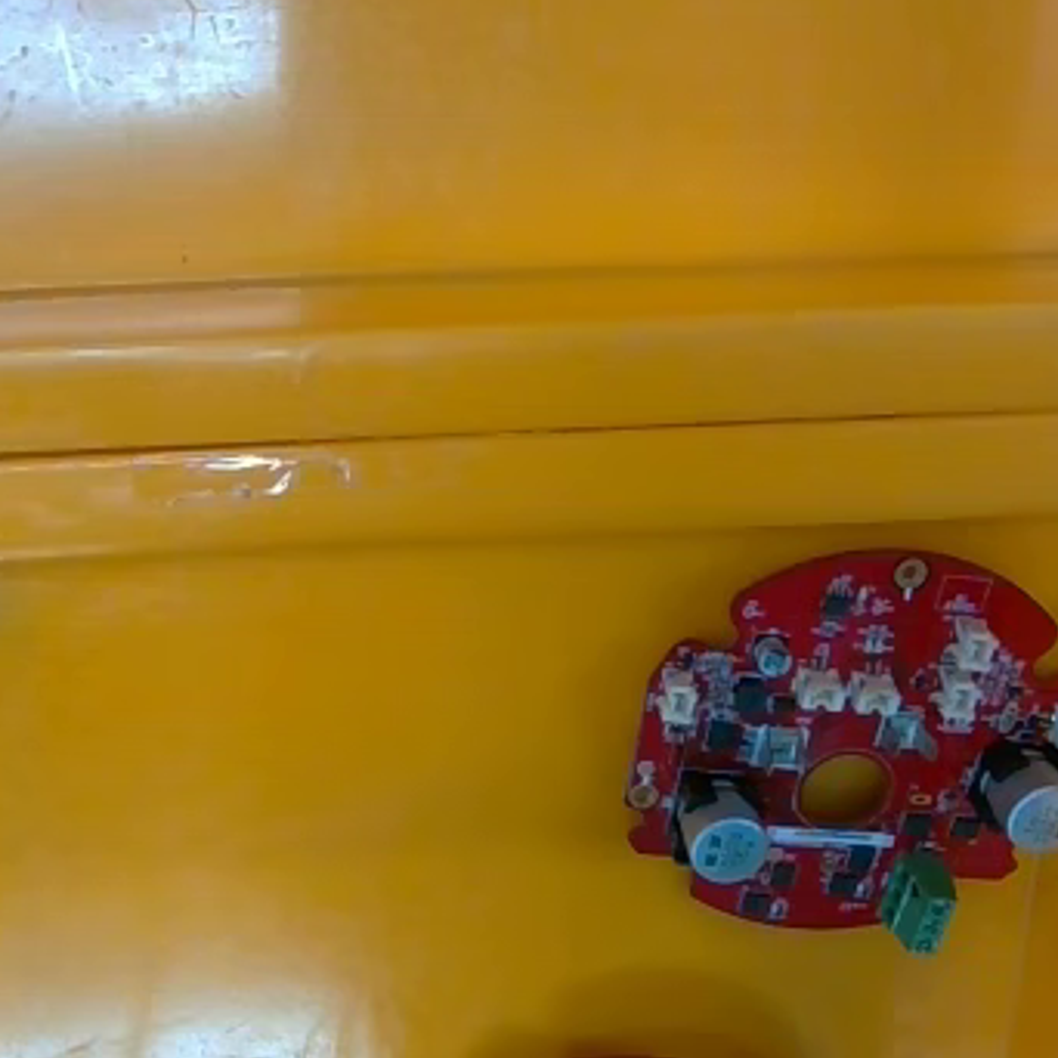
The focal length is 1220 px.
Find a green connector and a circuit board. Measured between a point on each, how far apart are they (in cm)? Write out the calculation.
Green connector: pixel (920, 895), depth ≈ 25.4 cm
Circuit board: pixel (920, 669), depth ≈ 24.0 cm
Offset in the image plane ≈ 4.8 cm
Depth offset = 25.4 - 24.0 = 1.4 cm
Distance = √(offset in the image plane² + depth offset²) = √(4.8² + 1.4²) = 5.0 cm
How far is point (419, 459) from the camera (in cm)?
17.4
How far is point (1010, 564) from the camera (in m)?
0.243
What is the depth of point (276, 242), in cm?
22.3
